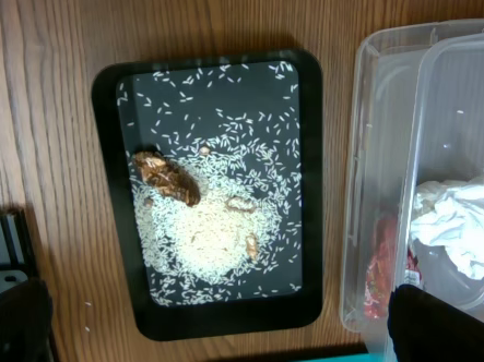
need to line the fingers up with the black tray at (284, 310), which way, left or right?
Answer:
Right
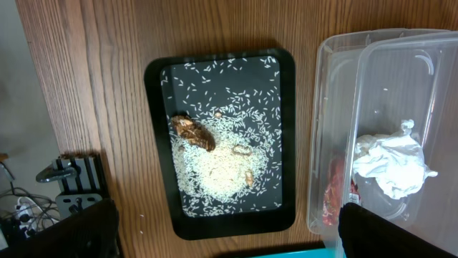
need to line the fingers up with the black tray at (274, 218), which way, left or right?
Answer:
Right
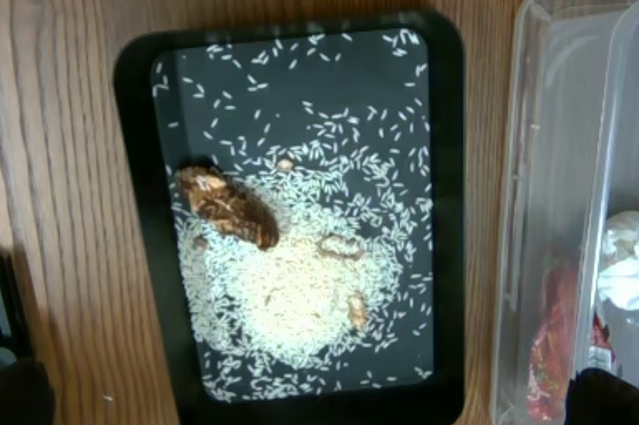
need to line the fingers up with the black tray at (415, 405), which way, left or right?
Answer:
Right
